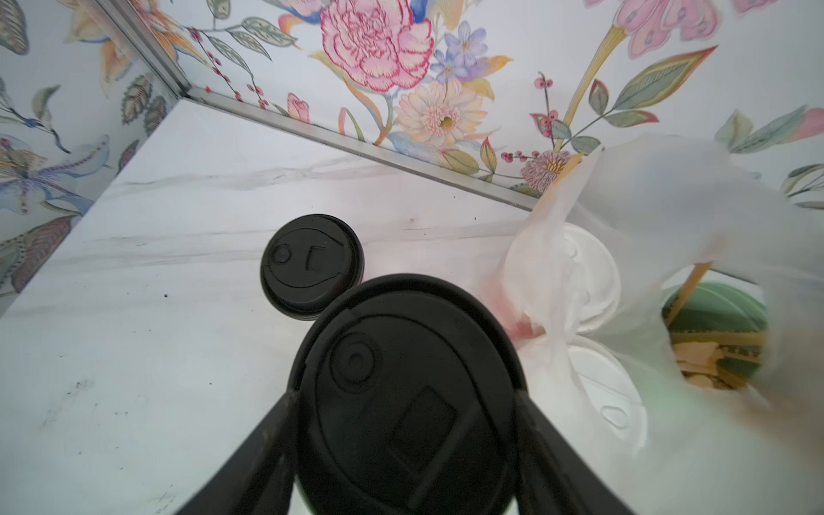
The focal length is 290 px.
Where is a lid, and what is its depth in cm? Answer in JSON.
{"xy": [407, 374], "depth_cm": 8.3}
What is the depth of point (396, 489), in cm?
7.4
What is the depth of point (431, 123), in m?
0.446
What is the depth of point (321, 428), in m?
0.080
